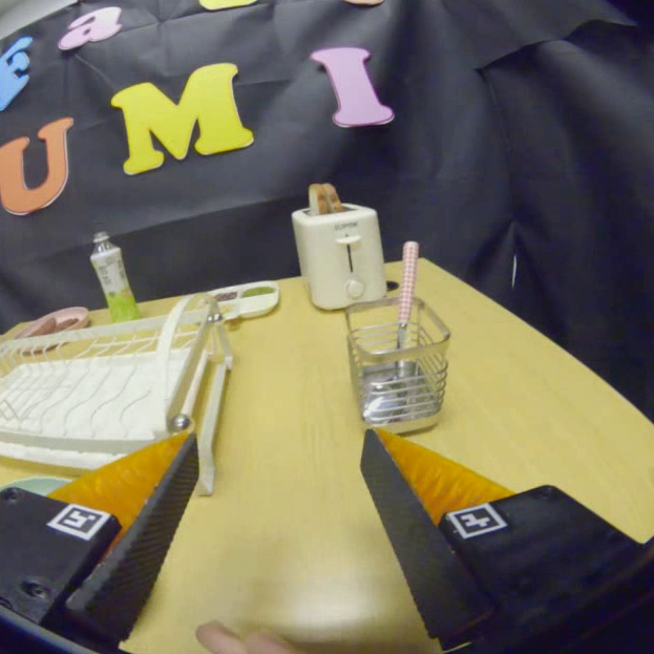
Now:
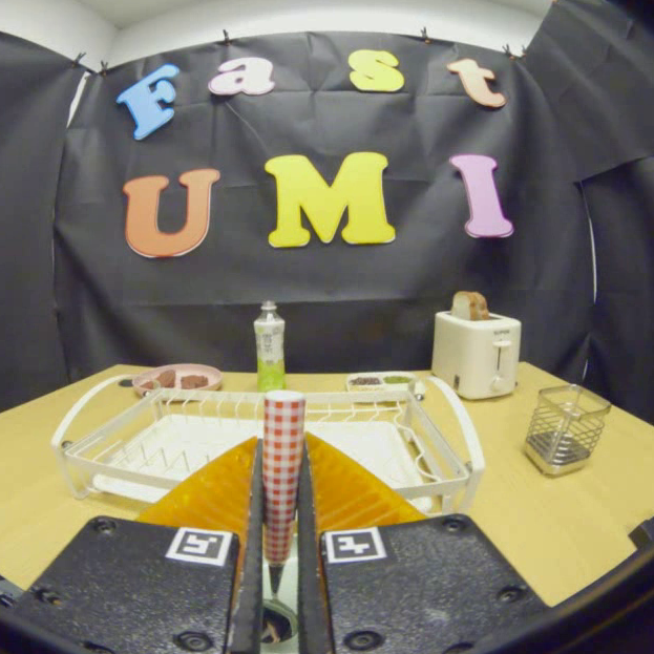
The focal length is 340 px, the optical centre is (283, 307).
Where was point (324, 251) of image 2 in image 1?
[181, 168]
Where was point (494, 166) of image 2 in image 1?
[367, 56]
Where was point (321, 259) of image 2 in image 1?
[179, 177]
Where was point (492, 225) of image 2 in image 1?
[366, 113]
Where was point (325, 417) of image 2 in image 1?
[154, 344]
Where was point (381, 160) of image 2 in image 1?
[230, 68]
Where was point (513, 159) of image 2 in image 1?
[394, 50]
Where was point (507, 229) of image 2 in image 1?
[386, 115]
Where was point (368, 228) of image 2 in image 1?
[223, 136]
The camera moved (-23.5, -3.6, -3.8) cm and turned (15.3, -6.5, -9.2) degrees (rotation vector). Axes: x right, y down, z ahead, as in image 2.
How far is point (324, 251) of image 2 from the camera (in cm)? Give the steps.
In image 1: (181, 168)
Lens distortion: too large to triangulate
Depth ~ 88.7 cm
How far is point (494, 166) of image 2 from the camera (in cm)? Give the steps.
In image 1: (367, 56)
Lens distortion: too large to triangulate
Depth ~ 79.8 cm
